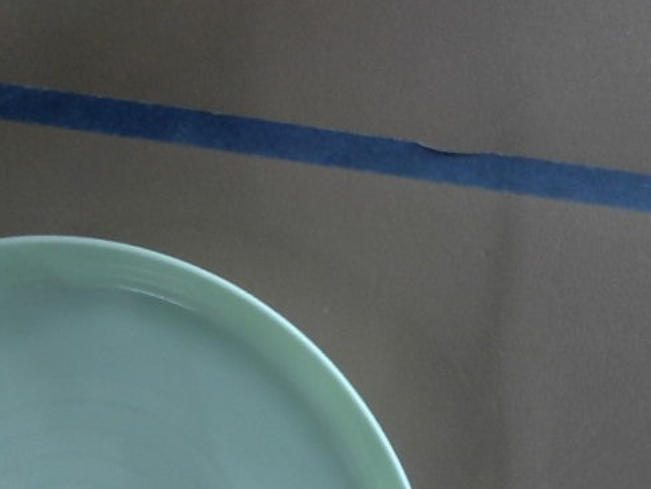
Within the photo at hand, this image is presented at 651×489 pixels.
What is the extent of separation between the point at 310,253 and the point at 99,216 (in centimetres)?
5.9

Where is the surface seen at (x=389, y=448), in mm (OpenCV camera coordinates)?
(15, 49, 148)

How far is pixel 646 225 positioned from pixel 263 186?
102mm

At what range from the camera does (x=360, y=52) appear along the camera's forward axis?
0.173m

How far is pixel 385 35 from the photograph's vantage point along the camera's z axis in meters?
0.173

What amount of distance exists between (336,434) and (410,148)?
0.255 ft

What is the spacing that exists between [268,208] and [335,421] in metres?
0.059

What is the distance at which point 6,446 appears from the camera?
0.524 feet

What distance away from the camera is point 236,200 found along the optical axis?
0.558 feet

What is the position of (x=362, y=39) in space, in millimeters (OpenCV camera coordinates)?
(10, -56, 173)

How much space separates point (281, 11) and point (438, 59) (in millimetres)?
45

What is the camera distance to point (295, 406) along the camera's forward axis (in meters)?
0.156

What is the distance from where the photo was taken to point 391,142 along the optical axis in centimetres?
17.0

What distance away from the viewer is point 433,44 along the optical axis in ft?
0.565

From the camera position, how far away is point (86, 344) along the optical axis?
16.0 cm

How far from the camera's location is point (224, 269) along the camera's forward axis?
168 mm

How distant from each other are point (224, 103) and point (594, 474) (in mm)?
139

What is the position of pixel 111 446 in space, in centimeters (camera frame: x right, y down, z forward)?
(-5.6, 5.3, 15.9)
